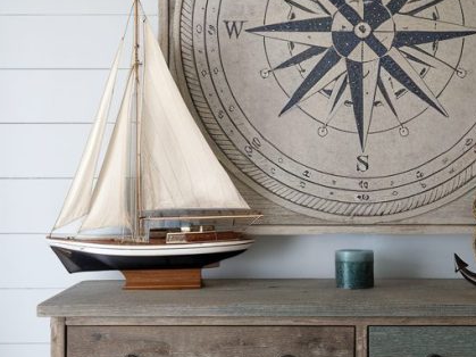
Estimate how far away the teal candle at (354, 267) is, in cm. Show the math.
Edge pixels: (354, 249), (354, 290)
Real size ≈ 10.6 cm
Size in the image = 290 − 249 = 41 px
Focal length ≈ 900 px
Depth = focal length × real size ÷ size in the image = 900 × 10.6 ÷ 41 = 232.7 cm
